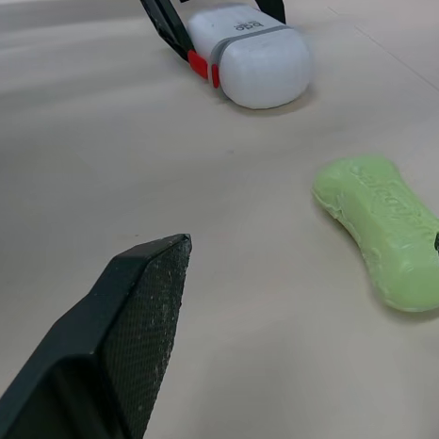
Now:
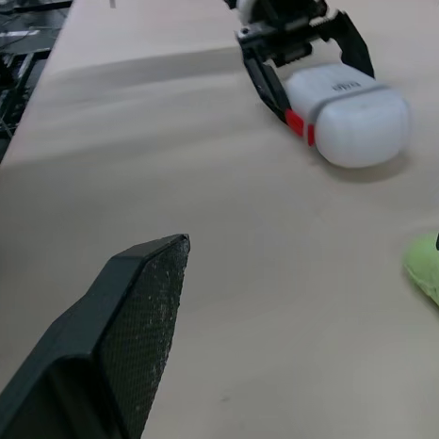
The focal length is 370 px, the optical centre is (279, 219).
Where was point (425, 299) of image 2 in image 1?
[333, 222]
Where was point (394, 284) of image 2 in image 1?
[304, 211]
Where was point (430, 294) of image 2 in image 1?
[336, 216]
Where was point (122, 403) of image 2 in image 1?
on the gripper
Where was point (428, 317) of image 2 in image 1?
[335, 237]
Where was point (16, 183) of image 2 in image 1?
out of view
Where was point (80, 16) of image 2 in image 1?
out of view
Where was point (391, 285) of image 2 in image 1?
[301, 213]
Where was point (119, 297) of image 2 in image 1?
on the gripper
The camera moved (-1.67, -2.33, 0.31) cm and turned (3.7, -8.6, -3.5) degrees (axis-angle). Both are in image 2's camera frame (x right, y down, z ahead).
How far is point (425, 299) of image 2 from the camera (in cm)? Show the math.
Same point in image 1: (333, 222)
Lens distortion: small
Without the rotation = (333, 222) rotated by (-3.7, 8.6, 3.5) degrees = (391, 252)
Parallax in y = 252 − 299 = -47 px
Pixels from centre = 252 − 219 = 33 px
Depth = (focal length × move down − pixels from centre × move ahead) / parallax = (370 × (-2.33) − 33 × 0.31) / (-47) = (-862.1 − 10.23) / (-47) = -872.33 / (-47) = 18.6 cm
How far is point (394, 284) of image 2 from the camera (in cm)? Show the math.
Same point in image 1: (304, 211)
Lens distortion: small
Without the rotation = (304, 211) rotated by (-3.7, 8.6, 3.5) degrees = (361, 238)
Parallax in y = 238 − 284 = -46 px
Pixels from centre = 238 − 219 = 19 px
Depth = (focal length × move down − pixels from centre × move ahead) / parallax = (370 × (-2.33) − 19 × 0.31) / (-46) = (-862.1 − 5.89) / (-46) = -867.99 / (-46) = 18.9 cm
